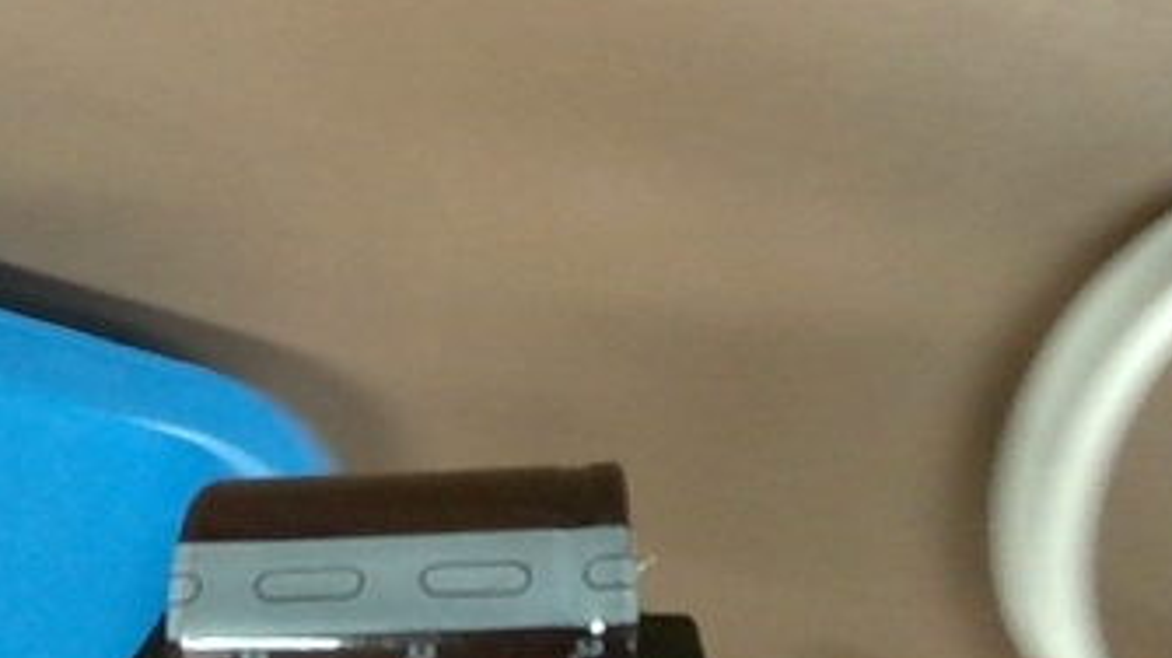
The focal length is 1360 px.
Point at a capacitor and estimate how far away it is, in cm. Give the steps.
Position in the image: (400, 621)
Edge pixels: (165, 627), (637, 609)
Apparent size = sqrt((637 - 165)^2 + (627 - 609)^2) = 472 px
Real size: about 4.7 cm
Depth = focal length * real size / apparent size = 1360 * 4.7 / 472 = 13.5 cm
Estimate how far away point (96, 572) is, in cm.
29.4
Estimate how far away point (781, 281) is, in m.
0.295
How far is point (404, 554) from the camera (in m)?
0.139
